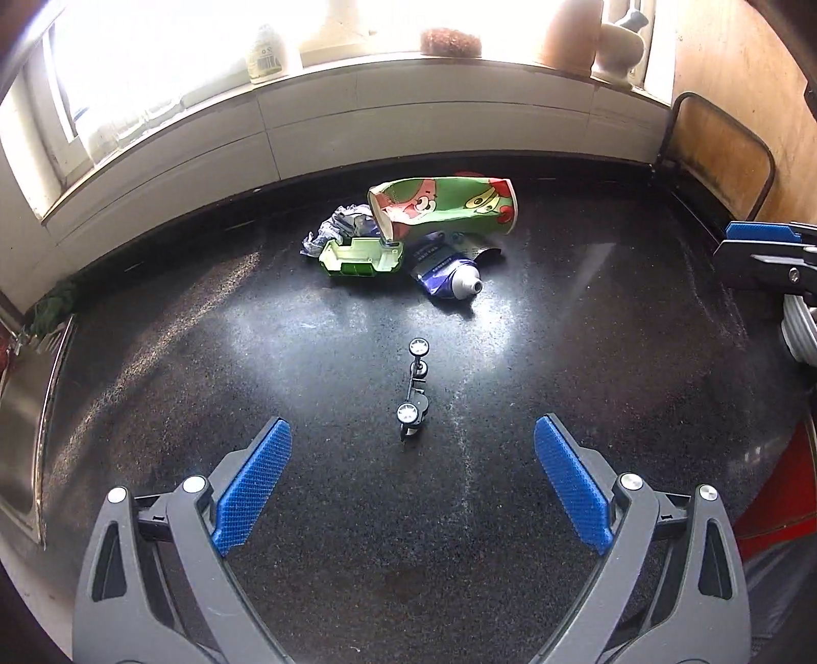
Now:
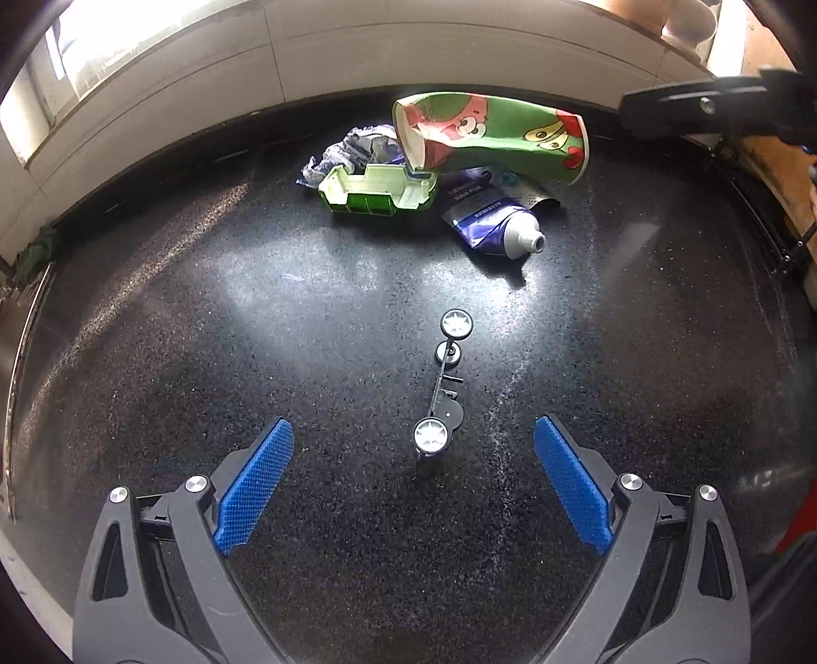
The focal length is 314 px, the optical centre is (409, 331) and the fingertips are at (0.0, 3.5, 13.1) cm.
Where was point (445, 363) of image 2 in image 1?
[416, 374]
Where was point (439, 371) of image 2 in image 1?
[411, 378]
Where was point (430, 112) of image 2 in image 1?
[394, 196]
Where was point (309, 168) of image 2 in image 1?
[308, 241]
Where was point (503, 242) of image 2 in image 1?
[452, 289]
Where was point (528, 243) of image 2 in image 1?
[469, 287]
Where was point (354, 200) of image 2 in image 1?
[346, 267]
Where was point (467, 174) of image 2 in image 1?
[427, 238]
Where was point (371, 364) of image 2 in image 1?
[368, 380]
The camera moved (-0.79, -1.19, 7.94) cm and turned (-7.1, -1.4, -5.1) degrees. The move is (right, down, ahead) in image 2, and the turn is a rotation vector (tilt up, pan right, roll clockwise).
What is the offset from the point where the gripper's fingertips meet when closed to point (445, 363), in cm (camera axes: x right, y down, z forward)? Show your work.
Match in image 1: (416, 374)
Lens distortion: small
Corrected for the turn = (416, 374) rotated by (7.1, 1.4, 5.1) degrees = (421, 336)
Parallax in y = 336 - 363 = -27 px
Pixels from centre = 336 - 331 = 5 px
Depth = (focal length * move down - pixels from centre * move ahead) / parallax = (314 * (-1.19) - 5 * 7.94) / (-27) = (-373.66 - 39.7) / (-27) = -413.36 / (-27) = 15.3 cm
Right of the camera = (x - centre x) * depth / focal length = (445 - 409) * 15.3 / 314 = 1.8 cm
Down from the camera = (y - centre y) * depth / focal length = (363 - 331) * 15.3 / 314 = 1.6 cm
Offset = (right, down, depth) - fingertips = (1.8, 1.6, 15.3) - (0.0, 3.5, 13.1) = (1.8, -1.9, 2.2) cm
Is that point where the fingertips would close? no
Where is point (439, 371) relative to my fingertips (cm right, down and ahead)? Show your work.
Match in image 1: (411, 378)
Lens distortion: small
Corrected for the turn = (411, 378) rotated by (7.1, 1.4, 5.1) degrees = (416, 339)
Parallax in y = 339 - 371 = -32 px
Pixels from centre = 339 - 331 = 8 px
Depth = (focal length * move down - pixels from centre * move ahead) / parallax = (314 * (-1.19) - 8 * 7.94) / (-32) = (-373.66 - 63.52) / (-32) = -437.18 / (-32) = 13.7 cm
Right of the camera = (x - centre x) * depth / focal length = (439 - 409) * 13.7 / 314 = 1.3 cm
Down from the camera = (y - centre y) * depth / focal length = (371 - 331) * 13.7 / 314 = 1.7 cm
Offset = (right, down, depth) - fingertips = (1.3, 1.7, 13.7) - (0.0, 3.5, 13.1) = (1.3, -1.8, 0.6) cm
Is that point where the fingertips would close? maybe
